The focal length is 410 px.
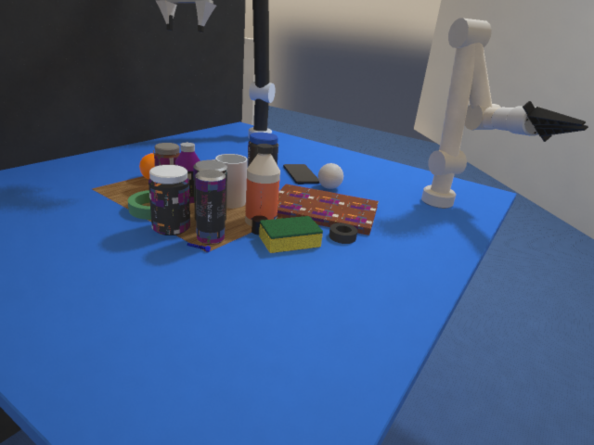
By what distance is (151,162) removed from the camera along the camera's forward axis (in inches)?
39.61

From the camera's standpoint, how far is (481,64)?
37.08 inches

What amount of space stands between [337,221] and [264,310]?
32.7 cm

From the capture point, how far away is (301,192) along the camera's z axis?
1019 mm

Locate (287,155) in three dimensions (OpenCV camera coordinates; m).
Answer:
(-0.032, -0.218, 1.343)

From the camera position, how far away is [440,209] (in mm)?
1047

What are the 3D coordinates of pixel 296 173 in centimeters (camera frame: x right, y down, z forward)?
(-0.1, -13.7, 116.4)

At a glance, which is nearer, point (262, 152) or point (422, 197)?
point (262, 152)

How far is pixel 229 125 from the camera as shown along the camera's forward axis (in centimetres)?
162.8

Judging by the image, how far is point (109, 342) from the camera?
537 mm

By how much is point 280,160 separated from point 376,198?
35.7 centimetres

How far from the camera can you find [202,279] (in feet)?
2.235

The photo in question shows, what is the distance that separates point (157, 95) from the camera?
4.352 feet

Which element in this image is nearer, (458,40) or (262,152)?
(262,152)

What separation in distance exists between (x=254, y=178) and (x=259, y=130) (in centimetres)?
67.4

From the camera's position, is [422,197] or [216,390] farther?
[422,197]

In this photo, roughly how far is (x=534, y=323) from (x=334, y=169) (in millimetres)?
1564
